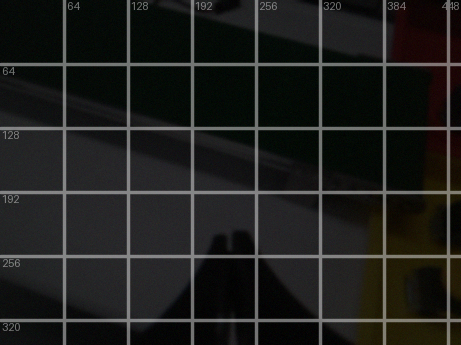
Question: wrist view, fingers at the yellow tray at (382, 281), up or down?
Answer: Shift down.

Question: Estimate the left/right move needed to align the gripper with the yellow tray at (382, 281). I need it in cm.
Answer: About 13.6 centimetres to the right.

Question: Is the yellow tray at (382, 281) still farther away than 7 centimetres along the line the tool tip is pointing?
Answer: yes

